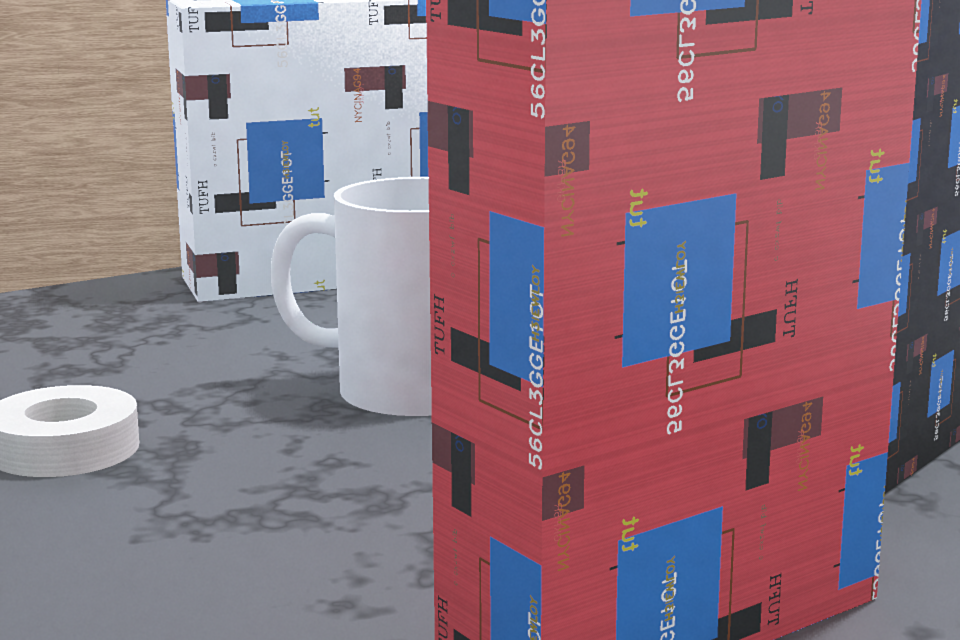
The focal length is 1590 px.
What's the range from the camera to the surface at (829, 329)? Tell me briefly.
Somewhere near 0.526 m.
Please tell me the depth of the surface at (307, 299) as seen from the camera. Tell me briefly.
About 0.957 m.
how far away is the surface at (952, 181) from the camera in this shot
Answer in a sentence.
The surface at (952, 181) sits about 0.664 m away.
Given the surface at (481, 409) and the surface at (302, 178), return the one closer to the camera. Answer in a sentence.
Pretty sure it's the surface at (481, 409).
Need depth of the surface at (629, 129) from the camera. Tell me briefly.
Approximately 0.453 m.
